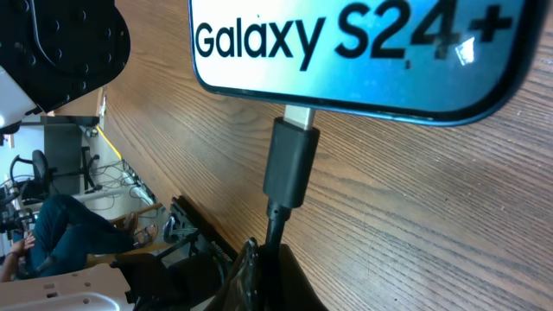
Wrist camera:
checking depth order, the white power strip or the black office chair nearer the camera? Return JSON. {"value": "white power strip"}
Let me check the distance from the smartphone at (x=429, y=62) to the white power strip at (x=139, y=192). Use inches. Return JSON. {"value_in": 121.3}
